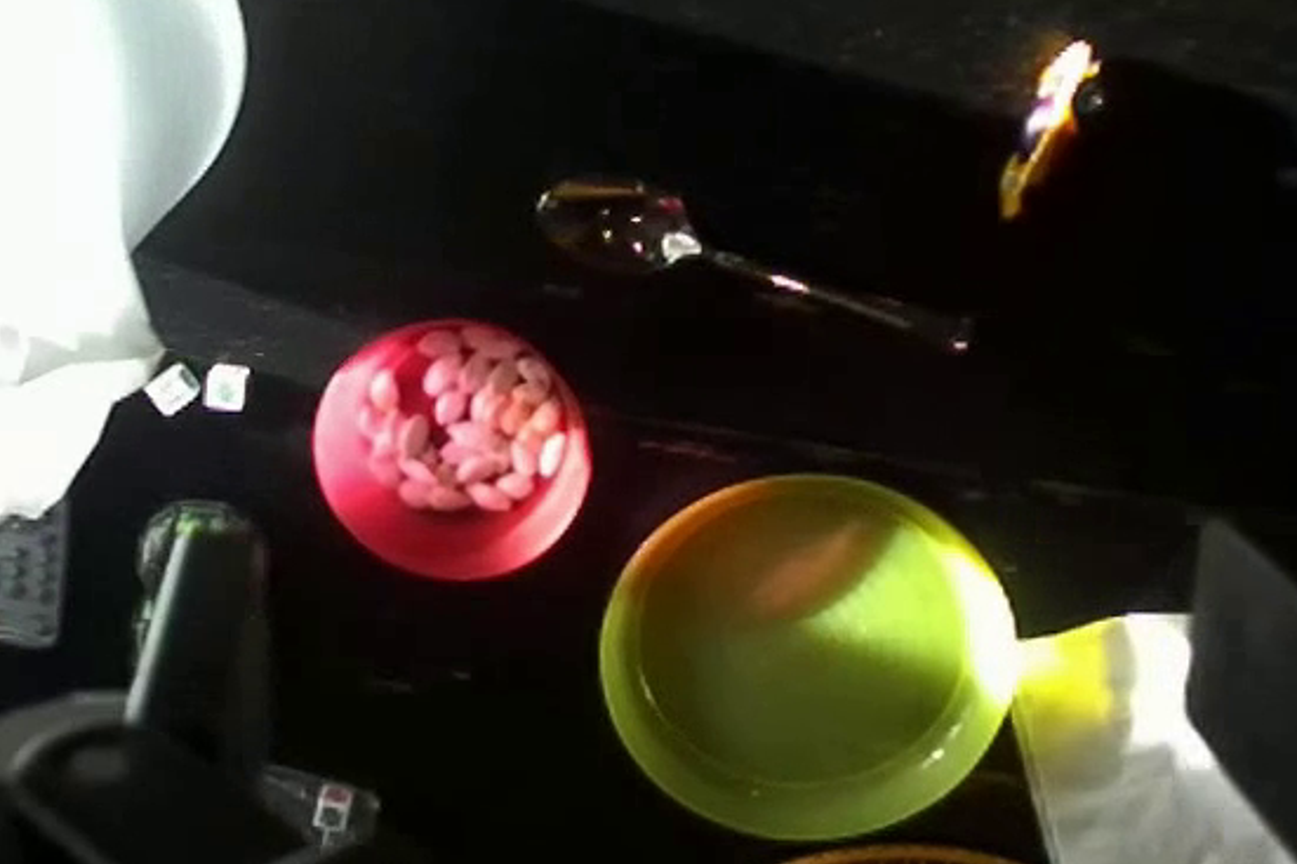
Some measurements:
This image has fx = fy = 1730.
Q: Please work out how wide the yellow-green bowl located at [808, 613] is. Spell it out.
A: nineteen centimetres
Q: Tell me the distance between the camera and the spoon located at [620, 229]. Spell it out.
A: seventy-seven centimetres
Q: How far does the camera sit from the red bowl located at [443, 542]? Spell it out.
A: seventy-nine centimetres
